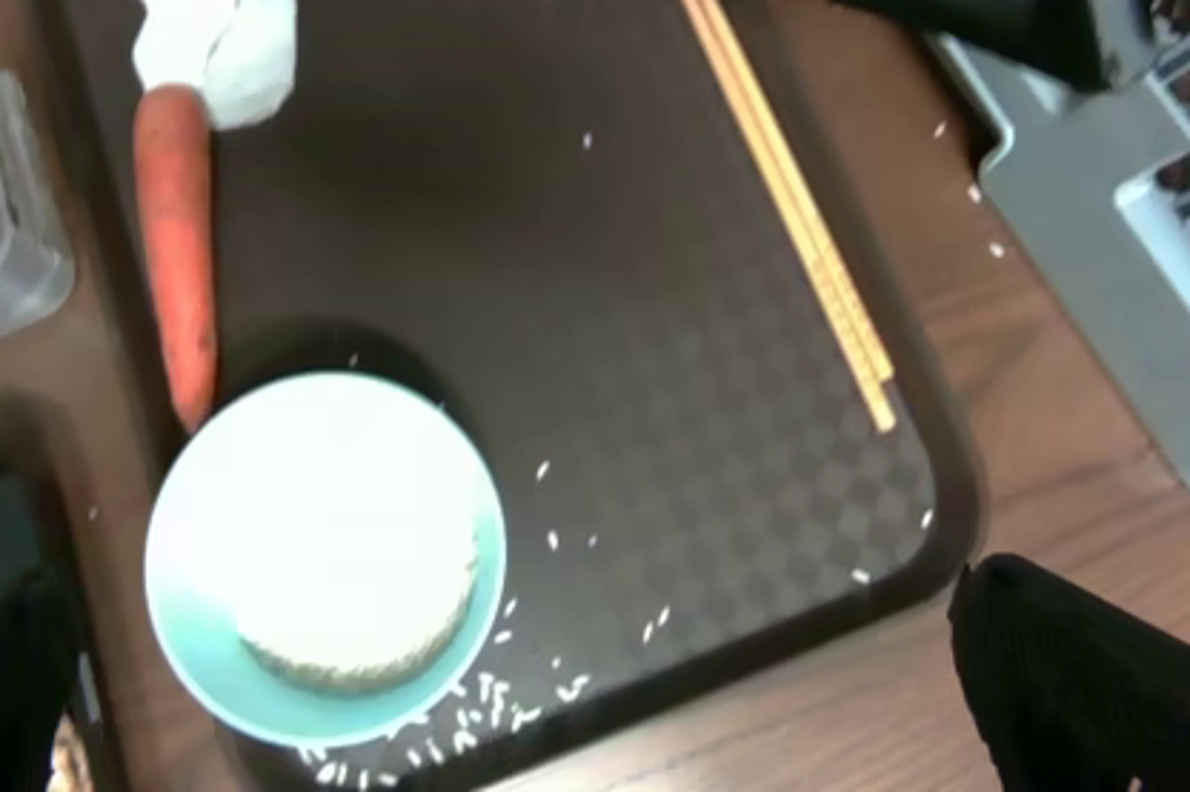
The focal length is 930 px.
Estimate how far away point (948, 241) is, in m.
0.40
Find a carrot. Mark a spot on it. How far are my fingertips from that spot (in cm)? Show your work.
Where the fingertips would meet: pixel (509, 607), depth ~ 9.5 cm
Carrot: pixel (173, 118), depth ~ 36.7 cm
Ahead = object depth - fingertip depth = 36.7 - 9.5 = 27.2 cm
Right of the fingertips ~ -13.6 cm
Down from the fingertips ~ -9.7 cm
Distance = sqrt(ahead**2 + right**2 + down**2) = sqrt(27.2**2 + (-13.6)**2 + (-9.7)**2) = 31.9 cm
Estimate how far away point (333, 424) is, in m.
0.33
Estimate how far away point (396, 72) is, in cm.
40.1
